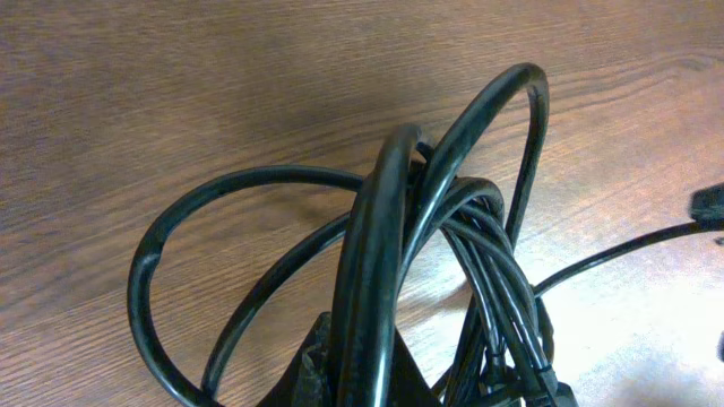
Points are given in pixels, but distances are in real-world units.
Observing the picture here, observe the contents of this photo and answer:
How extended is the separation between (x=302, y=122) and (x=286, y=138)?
13 mm

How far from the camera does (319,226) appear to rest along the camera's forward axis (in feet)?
0.637

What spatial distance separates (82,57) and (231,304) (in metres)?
0.127

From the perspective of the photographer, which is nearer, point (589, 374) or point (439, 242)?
point (439, 242)

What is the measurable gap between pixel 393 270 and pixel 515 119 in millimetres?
222

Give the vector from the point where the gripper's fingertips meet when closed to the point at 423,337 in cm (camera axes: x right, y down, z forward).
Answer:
(3.6, 4.4, 11.8)

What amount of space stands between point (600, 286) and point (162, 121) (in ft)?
1.024

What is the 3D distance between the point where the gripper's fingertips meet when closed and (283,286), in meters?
0.097

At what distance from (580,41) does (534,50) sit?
0.183ft

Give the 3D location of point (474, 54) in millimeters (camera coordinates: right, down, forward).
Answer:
(75, -101, 247)

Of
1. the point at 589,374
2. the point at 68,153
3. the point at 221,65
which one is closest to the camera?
the point at 68,153

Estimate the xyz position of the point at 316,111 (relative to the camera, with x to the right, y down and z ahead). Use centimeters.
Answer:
(-2.5, -5.0, 19.8)

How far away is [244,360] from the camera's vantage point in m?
0.173

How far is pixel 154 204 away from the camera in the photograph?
16.4cm

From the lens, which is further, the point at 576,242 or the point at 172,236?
the point at 576,242

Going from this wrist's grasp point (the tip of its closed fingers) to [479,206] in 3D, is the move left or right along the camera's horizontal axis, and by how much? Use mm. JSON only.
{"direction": "right", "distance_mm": 41}

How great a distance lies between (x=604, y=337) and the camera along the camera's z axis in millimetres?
276

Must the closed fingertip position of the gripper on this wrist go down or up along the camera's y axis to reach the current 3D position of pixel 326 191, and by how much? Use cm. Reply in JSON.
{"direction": "up", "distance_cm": 4.1}

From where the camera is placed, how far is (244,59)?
185 mm

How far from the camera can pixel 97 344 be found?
151 mm

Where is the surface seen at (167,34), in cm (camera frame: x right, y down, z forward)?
(-9.2, -8.0, 17.2)

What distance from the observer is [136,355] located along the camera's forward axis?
15.6cm

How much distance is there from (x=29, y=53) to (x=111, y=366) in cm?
13.4

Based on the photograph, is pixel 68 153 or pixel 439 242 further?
pixel 439 242

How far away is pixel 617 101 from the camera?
30.5 centimetres

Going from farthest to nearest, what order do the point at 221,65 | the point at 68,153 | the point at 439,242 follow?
the point at 439,242 → the point at 221,65 → the point at 68,153

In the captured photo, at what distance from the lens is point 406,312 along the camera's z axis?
8.27 inches
